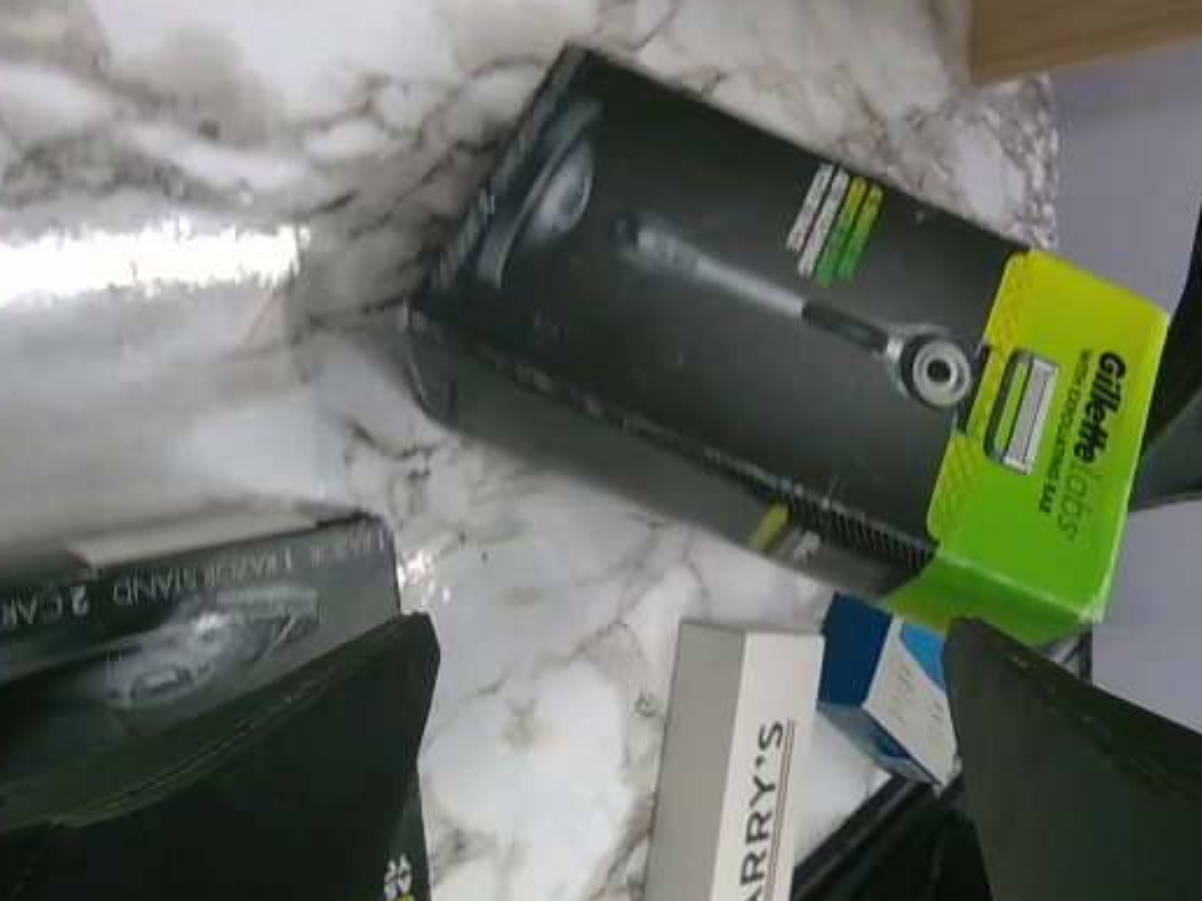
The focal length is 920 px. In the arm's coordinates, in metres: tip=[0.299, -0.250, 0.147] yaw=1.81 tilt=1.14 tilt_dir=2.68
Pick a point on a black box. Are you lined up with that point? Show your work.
Black box: pixel (110, 634)
Where the gripper would land if it went straight down: (403, 591)
Error right in the picture ~ -0.056 m
Error up in the picture ~ 0.000 m
Picture right, in the arm's axes = (cos(yaw), sin(yaw)) = (cos(1.81), sin(1.81)) = (-0.237, 0.972)
Picture up, in the arm's axes = (-sin(yaw), cos(yaw)) = (-0.972, -0.237)
Move = error right * picture right + error up * picture up = -0.056 * (-0.237, 0.972) + 0.000 * (-0.972, -0.237) = (0.013, -0.054) m
Target = tip + move = (0.299, -0.250) + (0.013, -0.054) = (0.312, -0.304) m
Distance to move = sqrt(0.013**2 + (-0.054)**2) = 0.056 m
Lined up (within 0.02 m)? 0.056 >= 0.02, so no
